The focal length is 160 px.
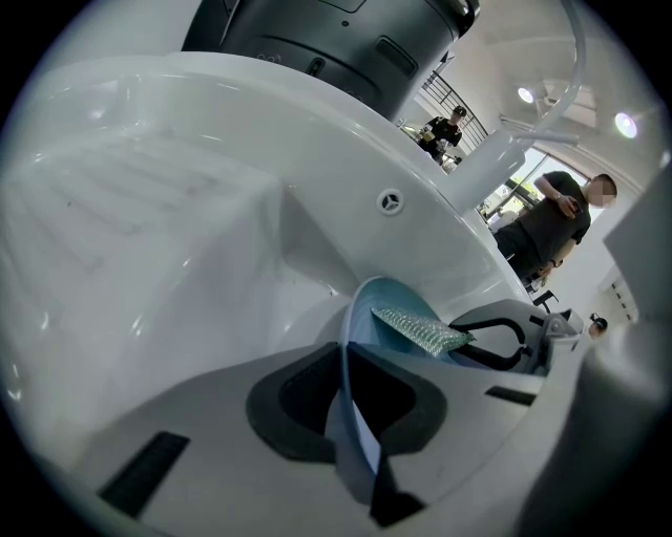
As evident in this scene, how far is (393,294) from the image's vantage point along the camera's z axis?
0.190 metres

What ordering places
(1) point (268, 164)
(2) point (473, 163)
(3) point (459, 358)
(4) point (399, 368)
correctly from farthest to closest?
(3) point (459, 358)
(2) point (473, 163)
(1) point (268, 164)
(4) point (399, 368)

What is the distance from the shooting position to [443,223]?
0.552 feet

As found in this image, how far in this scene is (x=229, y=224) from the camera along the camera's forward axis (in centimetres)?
7.4

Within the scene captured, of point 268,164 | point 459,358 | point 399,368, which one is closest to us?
point 399,368

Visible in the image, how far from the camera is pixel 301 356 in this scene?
0.082 m

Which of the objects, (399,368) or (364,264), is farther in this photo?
(364,264)

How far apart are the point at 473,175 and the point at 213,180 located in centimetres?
25.2

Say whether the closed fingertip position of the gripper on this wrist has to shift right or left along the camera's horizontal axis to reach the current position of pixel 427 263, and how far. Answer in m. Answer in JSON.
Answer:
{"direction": "right", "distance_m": 0.116}

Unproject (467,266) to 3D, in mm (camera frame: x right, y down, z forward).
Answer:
(207, 2, 216)

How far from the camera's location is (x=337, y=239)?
0.176m

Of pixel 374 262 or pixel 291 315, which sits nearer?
pixel 291 315

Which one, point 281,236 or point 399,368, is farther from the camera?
point 281,236

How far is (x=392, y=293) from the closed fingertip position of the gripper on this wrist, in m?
0.100

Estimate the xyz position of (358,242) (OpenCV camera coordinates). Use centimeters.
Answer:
(2.2, -2.7, 18.0)

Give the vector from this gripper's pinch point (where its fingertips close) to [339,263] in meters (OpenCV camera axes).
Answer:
(-0.008, -0.056, 0.087)

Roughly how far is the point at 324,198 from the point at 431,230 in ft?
0.423

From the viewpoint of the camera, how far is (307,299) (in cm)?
17.2

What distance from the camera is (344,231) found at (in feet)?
0.556

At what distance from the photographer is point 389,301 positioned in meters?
0.183

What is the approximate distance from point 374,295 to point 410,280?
87mm

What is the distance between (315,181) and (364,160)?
4.8 centimetres

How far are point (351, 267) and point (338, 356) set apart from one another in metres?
0.121

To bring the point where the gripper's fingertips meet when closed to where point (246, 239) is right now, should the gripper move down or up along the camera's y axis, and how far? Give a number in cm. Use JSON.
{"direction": "up", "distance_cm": 7.0}

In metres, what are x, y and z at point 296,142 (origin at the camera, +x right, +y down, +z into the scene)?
(-0.035, -0.102, 0.108)

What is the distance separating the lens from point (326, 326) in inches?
6.71

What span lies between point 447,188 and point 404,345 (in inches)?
8.00
